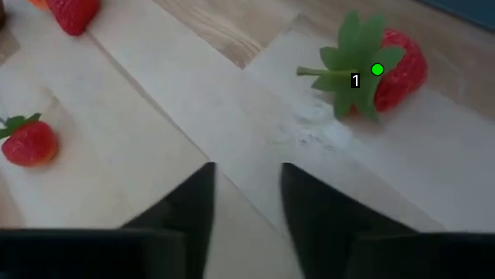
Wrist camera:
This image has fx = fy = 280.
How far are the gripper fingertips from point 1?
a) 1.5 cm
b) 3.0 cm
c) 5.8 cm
c
